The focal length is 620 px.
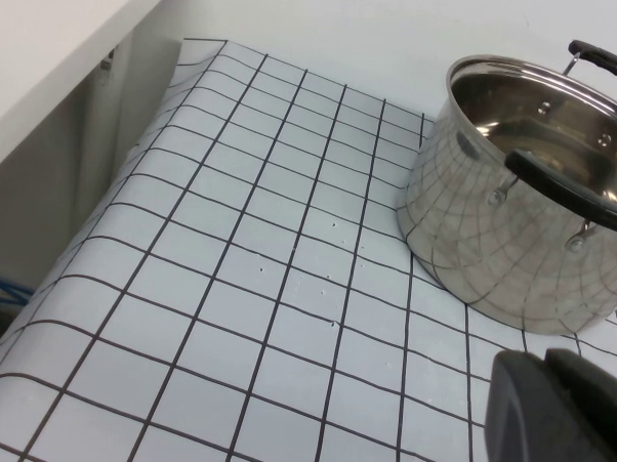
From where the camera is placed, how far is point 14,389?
0.334 metres

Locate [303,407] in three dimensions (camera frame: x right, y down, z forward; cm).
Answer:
(-0.3, 11.0, 38.6)

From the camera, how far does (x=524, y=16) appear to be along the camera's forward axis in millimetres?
676

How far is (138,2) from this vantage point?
59.4cm

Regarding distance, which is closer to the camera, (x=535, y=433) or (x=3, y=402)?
(x=535, y=433)

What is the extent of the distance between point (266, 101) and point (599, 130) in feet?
1.087

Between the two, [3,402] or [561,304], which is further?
[561,304]

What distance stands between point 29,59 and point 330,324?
11.56 inches

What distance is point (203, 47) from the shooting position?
2.404ft

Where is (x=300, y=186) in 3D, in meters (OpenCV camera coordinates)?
(-0.007, -0.041, 0.567)

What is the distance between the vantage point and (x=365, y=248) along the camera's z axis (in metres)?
0.527

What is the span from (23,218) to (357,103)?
477 mm

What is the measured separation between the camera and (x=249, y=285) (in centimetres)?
45.1

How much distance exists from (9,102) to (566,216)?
15.02 inches

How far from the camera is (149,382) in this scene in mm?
364

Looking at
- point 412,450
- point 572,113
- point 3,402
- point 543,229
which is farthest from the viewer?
point 572,113

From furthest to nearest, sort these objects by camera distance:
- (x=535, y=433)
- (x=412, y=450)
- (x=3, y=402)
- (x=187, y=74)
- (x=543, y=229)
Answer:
(x=187, y=74)
(x=543, y=229)
(x=412, y=450)
(x=3, y=402)
(x=535, y=433)

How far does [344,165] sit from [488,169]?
188 mm

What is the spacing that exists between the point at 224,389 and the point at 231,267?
0.107 meters

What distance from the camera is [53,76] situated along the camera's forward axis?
46.0 centimetres

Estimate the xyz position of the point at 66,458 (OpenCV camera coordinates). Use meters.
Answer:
(-0.124, 0.117, 0.316)

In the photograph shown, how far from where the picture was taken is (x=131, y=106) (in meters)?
0.744

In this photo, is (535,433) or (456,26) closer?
(535,433)
